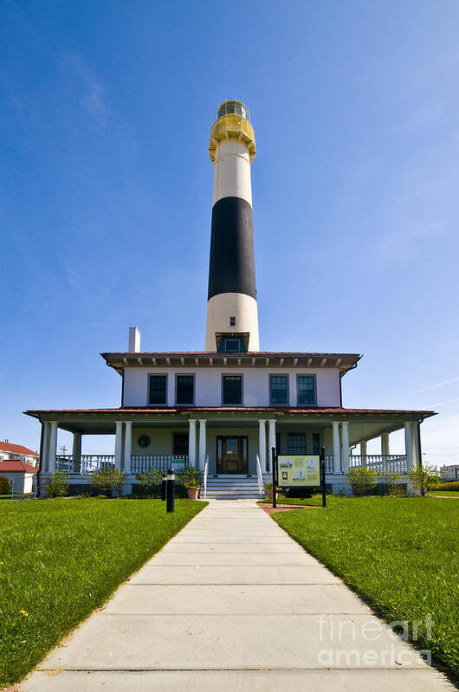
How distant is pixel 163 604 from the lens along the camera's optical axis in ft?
15.4

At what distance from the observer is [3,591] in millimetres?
4766

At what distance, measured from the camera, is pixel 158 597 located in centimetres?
498

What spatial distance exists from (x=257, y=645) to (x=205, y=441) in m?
21.6

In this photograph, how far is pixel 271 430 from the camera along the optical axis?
23453mm

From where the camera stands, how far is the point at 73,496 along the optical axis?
2350cm

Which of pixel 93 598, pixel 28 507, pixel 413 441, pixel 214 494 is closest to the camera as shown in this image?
pixel 93 598

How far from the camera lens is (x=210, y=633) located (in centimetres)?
387

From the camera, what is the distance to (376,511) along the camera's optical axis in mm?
13367

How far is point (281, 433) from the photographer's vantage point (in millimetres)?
27203

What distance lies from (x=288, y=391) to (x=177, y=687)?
2446cm

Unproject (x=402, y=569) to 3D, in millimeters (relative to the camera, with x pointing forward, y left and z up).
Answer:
(5758, -1942, -2511)

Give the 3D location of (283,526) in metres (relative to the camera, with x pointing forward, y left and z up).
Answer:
(10.73, -1.13, -3.77)

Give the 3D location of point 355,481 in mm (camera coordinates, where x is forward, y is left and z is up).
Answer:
(22734, -5591, -6033)

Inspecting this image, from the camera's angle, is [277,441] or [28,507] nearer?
[28,507]

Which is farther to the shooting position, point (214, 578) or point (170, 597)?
point (214, 578)

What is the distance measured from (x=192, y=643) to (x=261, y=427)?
20.0 meters

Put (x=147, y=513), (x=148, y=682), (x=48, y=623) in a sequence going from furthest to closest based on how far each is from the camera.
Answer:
(x=147, y=513)
(x=48, y=623)
(x=148, y=682)

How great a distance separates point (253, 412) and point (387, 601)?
62.2 feet

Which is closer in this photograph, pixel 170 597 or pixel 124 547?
pixel 170 597

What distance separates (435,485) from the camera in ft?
74.1

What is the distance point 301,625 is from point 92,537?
501 cm

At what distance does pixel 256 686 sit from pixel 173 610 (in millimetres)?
1718
